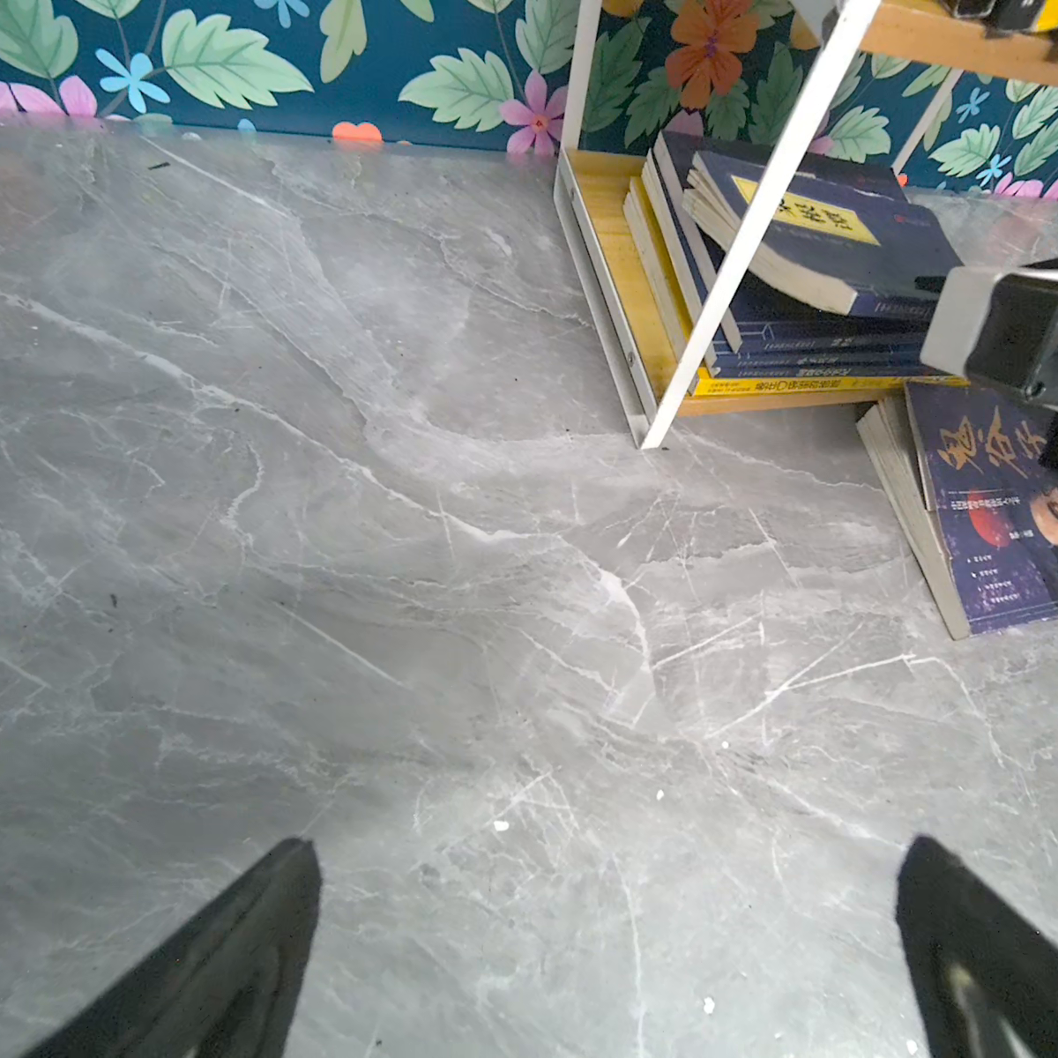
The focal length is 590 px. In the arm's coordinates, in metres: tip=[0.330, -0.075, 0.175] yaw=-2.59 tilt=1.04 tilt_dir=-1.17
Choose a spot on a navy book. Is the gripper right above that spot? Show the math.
Navy book: at (849, 251)
Spot straight below the gripper: (502, 912)
Gap right in the picture ≈ 0.141 m
Gap up in the picture ≈ 0.270 m
Picture right, in the arm's axes = (cos(yaw), sin(yaw)) = (cos(-2.59), sin(-2.59)) = (-0.852, -0.524)
Picture up, in the arm's axes = (-sin(yaw), cos(yaw)) = (0.524, -0.852)
Move = gap right × picture right + gap up × picture up = 0.141 × (-0.852, -0.524) + 0.270 × (0.524, -0.852) = (0.021, -0.304) m
New position = tip + move = (0.330, -0.075) + (0.021, -0.304) = (0.351, -0.379) m
Distance to move = √(0.021² + (-0.304)²) = 0.305 m
Lined up (within 0.02 m)? 0.305 ≥ 0.02, so no
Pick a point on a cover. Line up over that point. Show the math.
Cover: at (1054, 545)
Spot straight below the gripper: (502, 912)
Gap right in the picture ≈ 0.336 m
Gap up in the picture ≈ 0.189 m
Picture right, in the arm's axes = (cos(yaw), sin(yaw)) = (cos(-2.59), sin(-2.59)) = (-0.852, -0.524)
Picture up, in the arm's axes = (-sin(yaw), cos(yaw)) = (0.524, -0.852)
Move = gap right × picture right + gap up × picture up = 0.336 × (-0.852, -0.524) + 0.189 × (0.524, -0.852) = (-0.187, -0.337) m
New position = tip + move = (0.330, -0.075) + (-0.187, -0.337) = (0.143, -0.412) m
Distance to move = √((-0.187)² + (-0.337)²) = 0.385 m
Lined up to begin with (within 0.02 m)? 0.385 ≥ 0.02, so no
